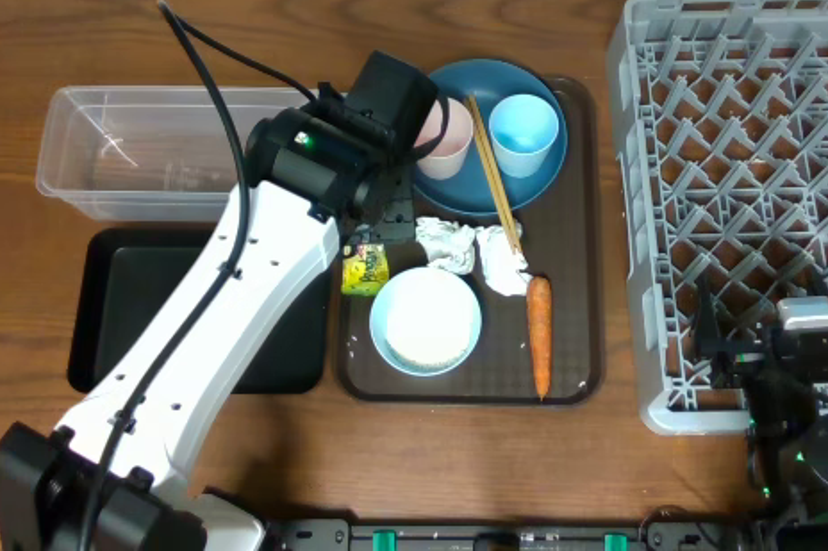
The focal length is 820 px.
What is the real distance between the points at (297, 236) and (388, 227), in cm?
21.0
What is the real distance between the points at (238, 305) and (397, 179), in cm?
25.5
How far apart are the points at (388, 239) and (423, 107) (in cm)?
13.3
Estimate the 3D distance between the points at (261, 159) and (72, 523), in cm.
22.5
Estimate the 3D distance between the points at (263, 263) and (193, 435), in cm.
9.9
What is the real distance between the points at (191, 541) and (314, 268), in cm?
16.7
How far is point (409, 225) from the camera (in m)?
0.67
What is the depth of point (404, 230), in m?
0.67
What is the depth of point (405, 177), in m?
0.67
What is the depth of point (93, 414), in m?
0.41
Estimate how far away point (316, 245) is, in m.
0.47
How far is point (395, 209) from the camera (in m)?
0.67
